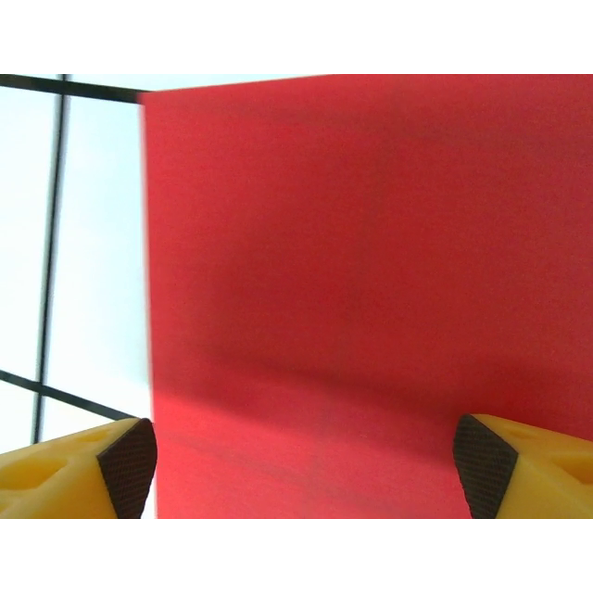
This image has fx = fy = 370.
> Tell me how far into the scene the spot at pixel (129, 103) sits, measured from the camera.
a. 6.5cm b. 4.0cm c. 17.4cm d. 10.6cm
d. 10.6cm
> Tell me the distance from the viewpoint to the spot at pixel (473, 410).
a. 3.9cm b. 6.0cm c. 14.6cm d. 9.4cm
d. 9.4cm
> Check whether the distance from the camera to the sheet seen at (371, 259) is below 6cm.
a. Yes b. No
b. No
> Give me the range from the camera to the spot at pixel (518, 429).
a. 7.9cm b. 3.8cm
a. 7.9cm
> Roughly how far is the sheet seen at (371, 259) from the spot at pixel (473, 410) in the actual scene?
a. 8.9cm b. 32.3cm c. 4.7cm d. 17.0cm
c. 4.7cm
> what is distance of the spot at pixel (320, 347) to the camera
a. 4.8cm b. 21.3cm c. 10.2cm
c. 10.2cm
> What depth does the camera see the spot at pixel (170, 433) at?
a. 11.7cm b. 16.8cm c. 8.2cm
a. 11.7cm
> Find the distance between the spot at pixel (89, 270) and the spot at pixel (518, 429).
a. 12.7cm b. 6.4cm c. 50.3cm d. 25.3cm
a. 12.7cm
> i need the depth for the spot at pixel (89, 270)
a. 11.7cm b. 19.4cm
a. 11.7cm
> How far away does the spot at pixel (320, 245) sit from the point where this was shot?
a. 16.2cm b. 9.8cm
b. 9.8cm
